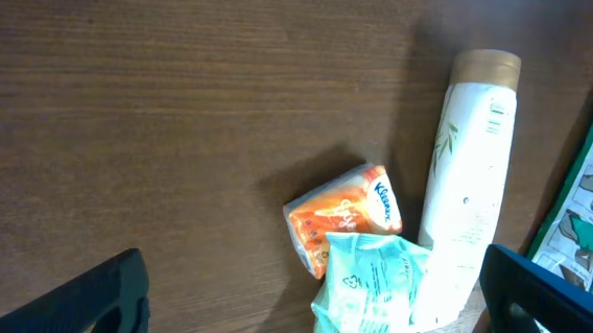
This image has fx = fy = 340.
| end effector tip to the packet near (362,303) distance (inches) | 5.5 |
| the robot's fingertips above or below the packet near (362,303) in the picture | above |
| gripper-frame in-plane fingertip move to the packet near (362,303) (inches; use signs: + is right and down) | 1.2, 4.4 |
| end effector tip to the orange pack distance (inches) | 5.2 |
